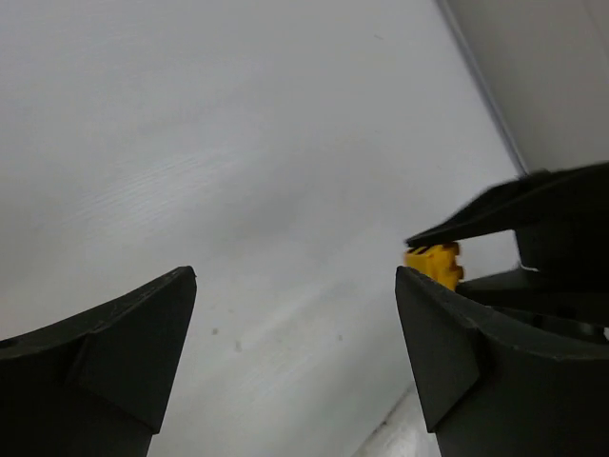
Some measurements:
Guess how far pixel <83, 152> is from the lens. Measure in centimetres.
Looks like 32.3 cm.

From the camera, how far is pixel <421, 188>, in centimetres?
51.7 cm, roughly.

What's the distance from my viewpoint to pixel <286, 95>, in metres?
Somewhere near 0.432 m.

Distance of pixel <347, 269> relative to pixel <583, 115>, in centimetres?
Best guess: 49.6 cm.

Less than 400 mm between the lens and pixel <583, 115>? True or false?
false

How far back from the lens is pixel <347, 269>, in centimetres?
Approximately 44.0 cm.

